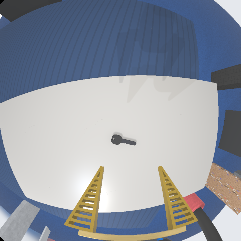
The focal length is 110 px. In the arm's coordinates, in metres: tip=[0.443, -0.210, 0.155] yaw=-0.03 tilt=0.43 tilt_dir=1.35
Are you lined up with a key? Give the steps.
Key: pixel (120, 140)
Where the gripper would land: (125, 145)
Offset right in the image ≈ -0.009 m
Offset up in the image ≈ 0.014 m
Image right, in the arm's axes = (cos(yaw), sin(yaw)) = (cos(-0.03), sin(-0.03)) = (1.000, -0.030)
Image up, in the arm's axes = (-sin(yaw), cos(yaw)) = (0.030, 1.000)
Move = offset right × image right + offset up × image up = -0.009 × (1.000, -0.030) + 0.014 × (0.030, 1.000) = (-0.009, 0.014) m
Goal = tip + move = (0.443, -0.210) + (-0.009, 0.014) = (0.434, -0.196) m
Length of the move = √((-0.009)² + 0.014²) = 0.017 m
Lined up (within 0.02 m)? 0.017 < 0.02, so yes
